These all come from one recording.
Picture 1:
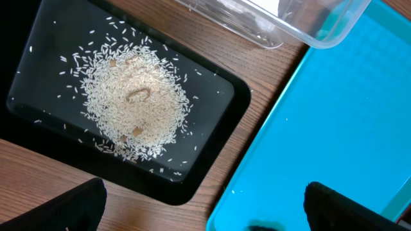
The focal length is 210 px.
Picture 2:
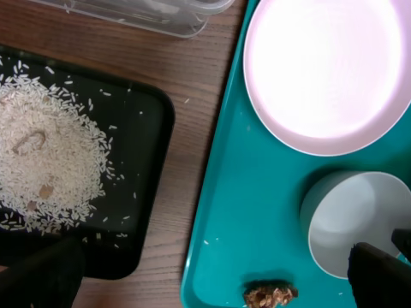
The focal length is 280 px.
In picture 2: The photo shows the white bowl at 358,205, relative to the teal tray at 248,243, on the right.
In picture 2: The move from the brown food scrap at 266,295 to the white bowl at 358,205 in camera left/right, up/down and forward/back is 109 millimetres to the right, 103 millimetres up and 4 millimetres forward.
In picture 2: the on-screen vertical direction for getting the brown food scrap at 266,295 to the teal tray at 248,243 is up
